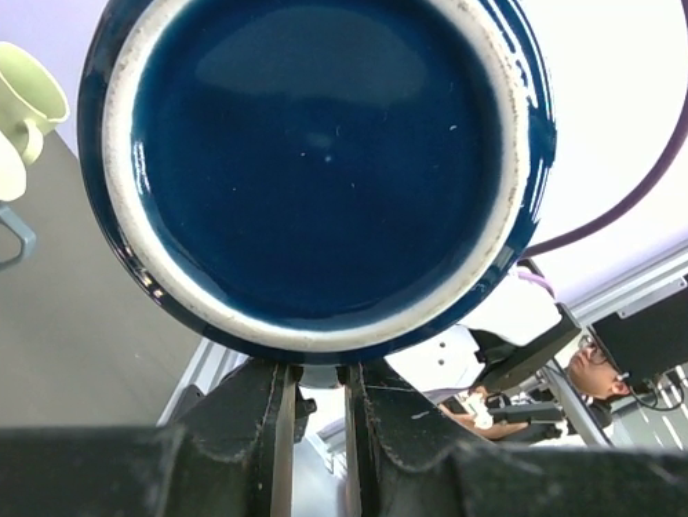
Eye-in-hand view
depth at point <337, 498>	816 millimeters
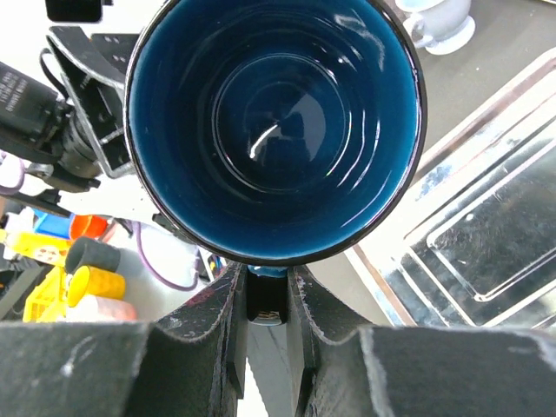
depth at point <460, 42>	458 millimeters
